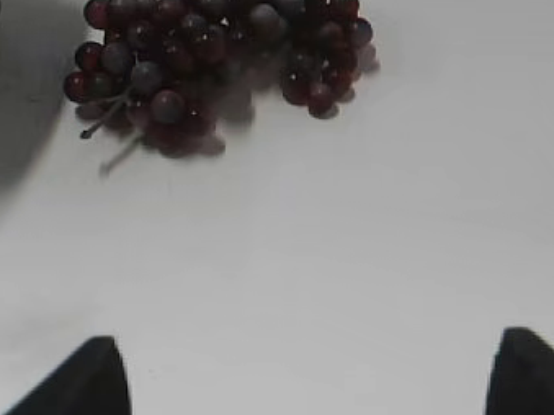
Q1. Given the spot at pixel (541, 31) and the spot at pixel (254, 134), return the one farther from the camera.
A1. The spot at pixel (541, 31), it's more distant.

Q2. Does the spot at pixel (317, 146) lie beyond 30 in of the camera? Write 1 for yes and 0 for no.
A2. 0

Q3. How far from the spot at pixel (419, 263) is the spot at pixel (473, 111)? Roughly is fine.
A3. roughly 5 in

Q4. distance from camera to the spot at pixel (473, 111)? Roughly is fine.
A4. I'd say 19 in.

